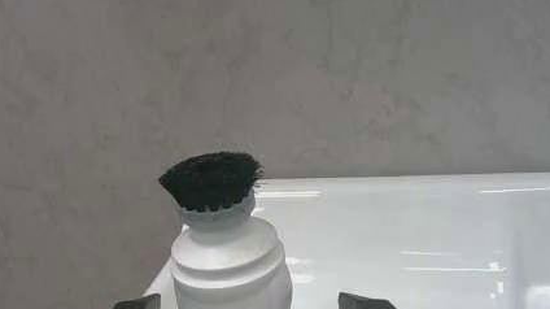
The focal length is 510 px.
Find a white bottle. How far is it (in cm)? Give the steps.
Location: (232, 284)
Endpoints: (176, 290), (286, 268)
Span in the image = √((286 - 176)² + (290 - 268)²) = 112 px
Real span ≈ 3.7 cm
Distance from the camera = focal length · real span / span in the image = 510 · 3.7 / 112 = 16.8 cm
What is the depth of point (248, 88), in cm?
34.8
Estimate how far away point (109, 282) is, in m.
0.452
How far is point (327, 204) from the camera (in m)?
0.339
